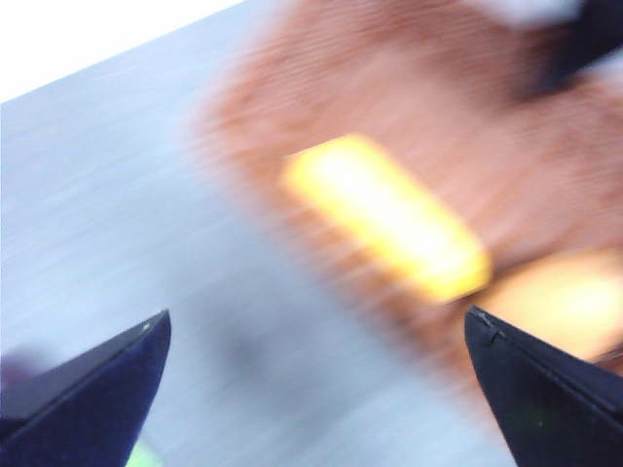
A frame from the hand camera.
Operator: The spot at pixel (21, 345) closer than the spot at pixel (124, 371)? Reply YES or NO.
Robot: NO
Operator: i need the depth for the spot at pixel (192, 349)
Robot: 393 mm
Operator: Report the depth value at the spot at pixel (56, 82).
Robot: 618 mm
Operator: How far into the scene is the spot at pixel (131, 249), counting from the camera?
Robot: 456 mm
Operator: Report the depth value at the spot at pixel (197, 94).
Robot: 584 mm
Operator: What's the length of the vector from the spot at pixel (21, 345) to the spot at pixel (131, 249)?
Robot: 128 mm
